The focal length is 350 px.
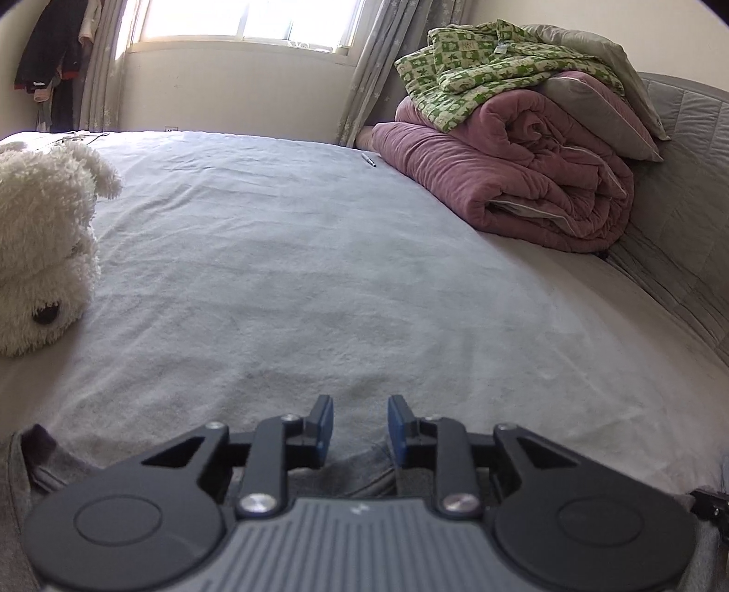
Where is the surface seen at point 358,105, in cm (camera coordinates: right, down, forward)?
(-2.8, -111.8, 180.0)

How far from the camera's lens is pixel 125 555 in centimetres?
3.5

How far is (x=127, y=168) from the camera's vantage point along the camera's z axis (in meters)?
0.482

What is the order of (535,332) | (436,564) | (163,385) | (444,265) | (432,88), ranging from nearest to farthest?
(436,564) → (163,385) → (535,332) → (444,265) → (432,88)

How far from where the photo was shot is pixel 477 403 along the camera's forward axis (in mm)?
209

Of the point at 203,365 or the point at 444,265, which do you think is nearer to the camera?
the point at 203,365

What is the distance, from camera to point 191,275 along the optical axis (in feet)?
0.831

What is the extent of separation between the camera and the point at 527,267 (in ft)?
1.582

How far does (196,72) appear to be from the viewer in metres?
1.582

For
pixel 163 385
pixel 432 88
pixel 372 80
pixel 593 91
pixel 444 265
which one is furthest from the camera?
pixel 372 80

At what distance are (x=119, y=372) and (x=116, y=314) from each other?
0.193ft

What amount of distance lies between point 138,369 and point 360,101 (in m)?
2.016

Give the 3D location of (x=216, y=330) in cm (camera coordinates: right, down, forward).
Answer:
(-9.5, 2.1, 20.8)

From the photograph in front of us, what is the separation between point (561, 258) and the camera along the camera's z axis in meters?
0.613

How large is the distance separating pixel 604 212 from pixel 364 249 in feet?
2.227

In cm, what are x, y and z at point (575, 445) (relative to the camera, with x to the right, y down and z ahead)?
(14.8, 10.1, 19.2)

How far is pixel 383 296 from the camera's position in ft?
0.972

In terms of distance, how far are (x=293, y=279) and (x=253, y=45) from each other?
209.2cm

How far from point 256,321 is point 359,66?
6.532ft

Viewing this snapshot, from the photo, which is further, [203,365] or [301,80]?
[301,80]

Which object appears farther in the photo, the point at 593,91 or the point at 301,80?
the point at 301,80

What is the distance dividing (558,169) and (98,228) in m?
0.766

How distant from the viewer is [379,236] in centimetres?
42.8
